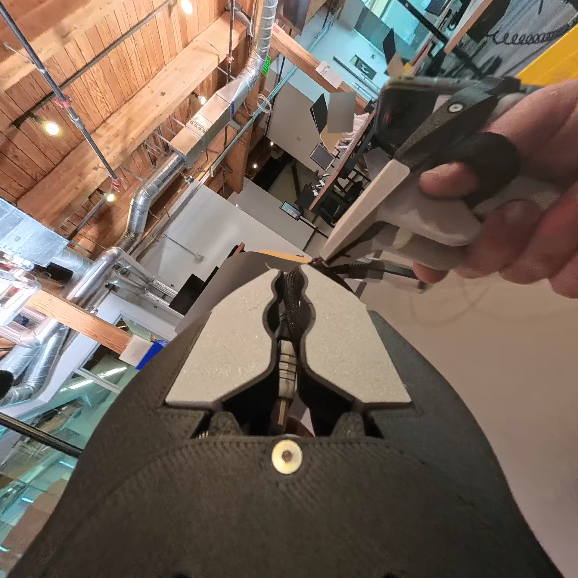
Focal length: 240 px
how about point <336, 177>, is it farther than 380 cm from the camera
no

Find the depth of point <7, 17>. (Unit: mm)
1333 mm

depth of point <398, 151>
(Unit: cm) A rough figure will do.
13 cm

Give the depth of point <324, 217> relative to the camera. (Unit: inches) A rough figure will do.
125 in

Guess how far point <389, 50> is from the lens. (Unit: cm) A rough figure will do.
279 cm

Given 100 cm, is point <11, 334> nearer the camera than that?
no

